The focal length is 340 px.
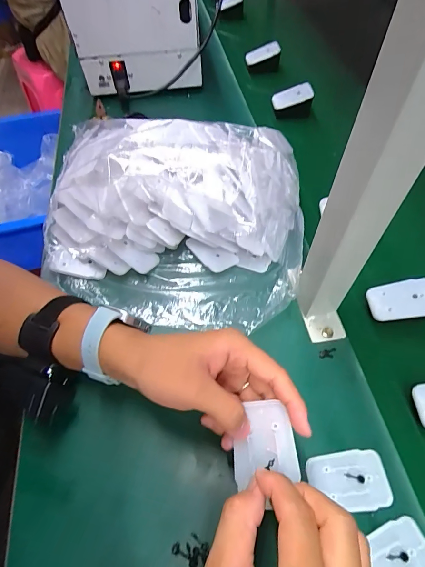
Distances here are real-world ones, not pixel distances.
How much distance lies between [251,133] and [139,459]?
0.396 m

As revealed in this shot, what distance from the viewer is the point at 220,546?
190 mm

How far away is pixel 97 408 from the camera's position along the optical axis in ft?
1.136

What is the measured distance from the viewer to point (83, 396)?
13.81 inches

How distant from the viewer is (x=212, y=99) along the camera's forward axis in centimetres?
66.0

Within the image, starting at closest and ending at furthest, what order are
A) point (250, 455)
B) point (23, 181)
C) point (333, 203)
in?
point (250, 455) → point (333, 203) → point (23, 181)

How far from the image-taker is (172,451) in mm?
324

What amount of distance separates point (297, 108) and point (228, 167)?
0.285 metres

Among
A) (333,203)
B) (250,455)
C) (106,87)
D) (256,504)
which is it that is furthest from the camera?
(106,87)

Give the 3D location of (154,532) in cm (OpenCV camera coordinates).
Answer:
(-4.8, 20.8, 28.3)

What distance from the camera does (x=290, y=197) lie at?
0.427 m

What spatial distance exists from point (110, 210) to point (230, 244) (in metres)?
0.152

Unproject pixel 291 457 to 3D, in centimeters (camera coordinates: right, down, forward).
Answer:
(5.5, 12.0, 23.4)

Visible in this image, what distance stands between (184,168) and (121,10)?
1.194 feet

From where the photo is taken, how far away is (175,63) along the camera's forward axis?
0.597m

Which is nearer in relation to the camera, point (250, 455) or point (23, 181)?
point (250, 455)

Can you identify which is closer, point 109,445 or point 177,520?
point 177,520

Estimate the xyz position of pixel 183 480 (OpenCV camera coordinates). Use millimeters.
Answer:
(-26, 178, 307)

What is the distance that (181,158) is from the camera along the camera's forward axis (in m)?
0.392

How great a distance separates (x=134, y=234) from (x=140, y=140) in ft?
0.381

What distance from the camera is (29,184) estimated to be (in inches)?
29.69

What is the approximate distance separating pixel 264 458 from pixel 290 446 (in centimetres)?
2.0
